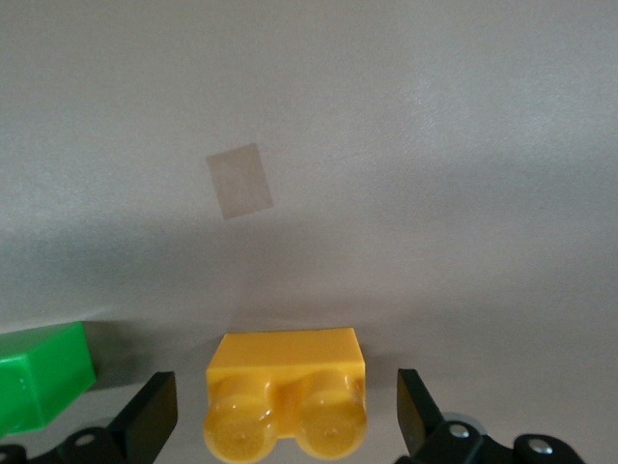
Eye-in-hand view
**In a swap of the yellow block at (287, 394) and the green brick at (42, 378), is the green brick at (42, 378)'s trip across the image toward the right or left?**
right

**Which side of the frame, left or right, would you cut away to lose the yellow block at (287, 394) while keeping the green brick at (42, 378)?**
right

